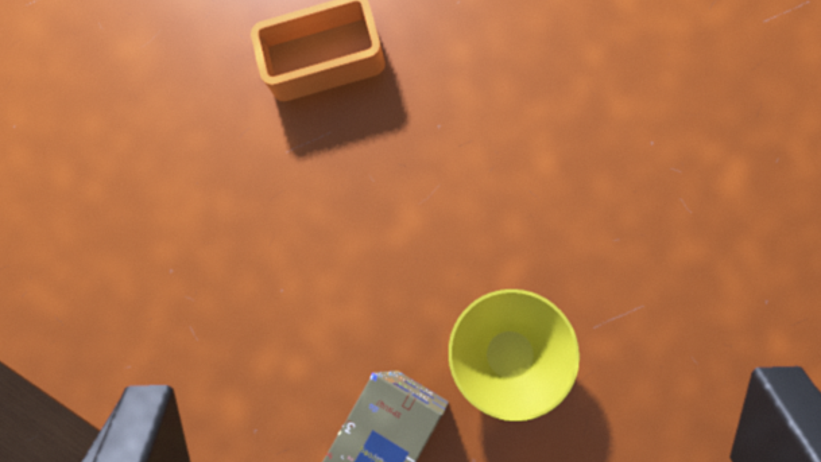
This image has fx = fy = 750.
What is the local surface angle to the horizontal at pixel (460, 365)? ~57°.
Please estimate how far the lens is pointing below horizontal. ~79°.
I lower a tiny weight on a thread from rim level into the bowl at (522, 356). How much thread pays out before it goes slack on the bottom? ~1.3 inches.
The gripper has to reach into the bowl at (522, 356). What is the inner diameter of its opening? ~3.0 inches.
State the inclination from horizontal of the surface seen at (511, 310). ~55°.
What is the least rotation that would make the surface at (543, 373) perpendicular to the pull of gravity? ~54°.
